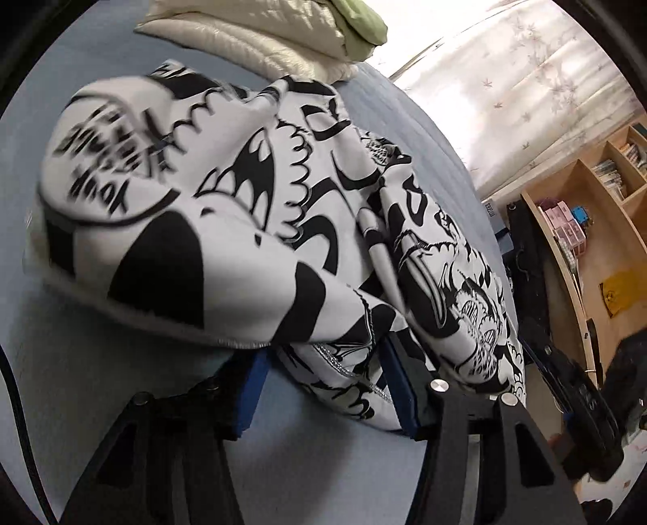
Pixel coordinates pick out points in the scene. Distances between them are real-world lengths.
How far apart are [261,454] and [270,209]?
0.109m

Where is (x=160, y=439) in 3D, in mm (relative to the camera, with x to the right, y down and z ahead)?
(-43, 44, 45)

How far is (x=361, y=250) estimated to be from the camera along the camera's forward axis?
161mm

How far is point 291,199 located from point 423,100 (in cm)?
120.7

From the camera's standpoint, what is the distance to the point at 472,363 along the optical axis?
0.475 feet

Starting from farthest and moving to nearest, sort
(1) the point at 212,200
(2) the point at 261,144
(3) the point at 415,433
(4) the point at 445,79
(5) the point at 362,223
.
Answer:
1. (4) the point at 445,79
2. (5) the point at 362,223
3. (2) the point at 261,144
4. (1) the point at 212,200
5. (3) the point at 415,433

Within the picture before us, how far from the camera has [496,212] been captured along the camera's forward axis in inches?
45.11

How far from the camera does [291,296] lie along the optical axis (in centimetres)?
7.3

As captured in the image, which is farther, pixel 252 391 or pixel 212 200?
pixel 212 200

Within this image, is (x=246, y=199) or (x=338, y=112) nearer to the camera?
(x=246, y=199)

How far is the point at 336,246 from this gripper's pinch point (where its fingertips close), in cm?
5.3

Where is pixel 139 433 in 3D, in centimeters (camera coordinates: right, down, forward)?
(-4.7, 4.1, 4.1)

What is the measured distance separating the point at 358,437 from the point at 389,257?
0.359 feet

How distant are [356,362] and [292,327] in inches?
1.59

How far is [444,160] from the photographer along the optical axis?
635mm

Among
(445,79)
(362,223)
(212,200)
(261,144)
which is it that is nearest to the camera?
(212,200)

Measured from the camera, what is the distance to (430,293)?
0.142 m

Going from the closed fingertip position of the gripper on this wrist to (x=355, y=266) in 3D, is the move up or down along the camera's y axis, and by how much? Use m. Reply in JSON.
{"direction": "up", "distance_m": 0.039}

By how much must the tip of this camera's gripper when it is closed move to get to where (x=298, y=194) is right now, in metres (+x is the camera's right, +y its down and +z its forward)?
(-0.014, -0.079, 0.006)

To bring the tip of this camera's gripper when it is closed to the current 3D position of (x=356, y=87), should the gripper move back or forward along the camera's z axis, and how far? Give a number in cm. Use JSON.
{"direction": "forward", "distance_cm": 27.2}

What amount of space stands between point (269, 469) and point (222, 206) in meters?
0.108

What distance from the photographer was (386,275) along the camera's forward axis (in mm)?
152

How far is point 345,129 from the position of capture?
19.5cm

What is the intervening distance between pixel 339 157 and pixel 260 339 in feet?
0.537

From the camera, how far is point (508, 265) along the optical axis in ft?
3.149

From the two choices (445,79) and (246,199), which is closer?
(246,199)

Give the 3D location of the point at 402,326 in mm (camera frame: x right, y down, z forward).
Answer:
(35, 24, 107)
